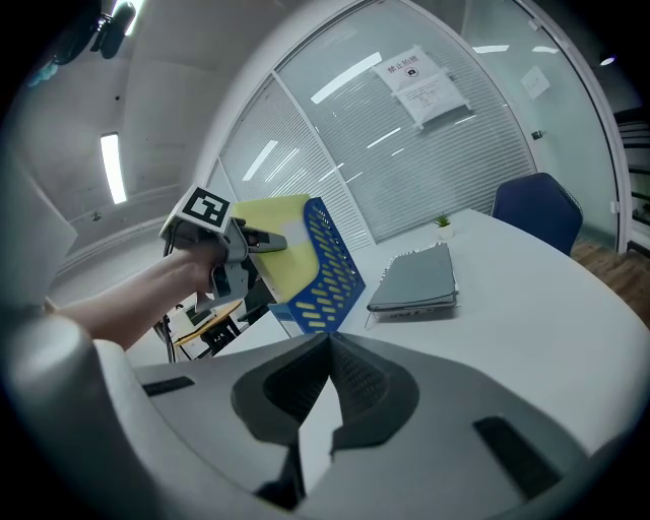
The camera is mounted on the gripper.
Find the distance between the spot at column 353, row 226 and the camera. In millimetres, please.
957 millimetres
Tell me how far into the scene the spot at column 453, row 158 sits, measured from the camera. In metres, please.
0.555 metres
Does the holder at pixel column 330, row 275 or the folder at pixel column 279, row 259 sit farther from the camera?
the holder
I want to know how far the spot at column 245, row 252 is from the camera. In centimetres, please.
18.7 centimetres
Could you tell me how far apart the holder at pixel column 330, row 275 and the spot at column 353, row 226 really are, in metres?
0.670 metres
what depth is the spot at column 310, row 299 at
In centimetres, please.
29.6 centimetres
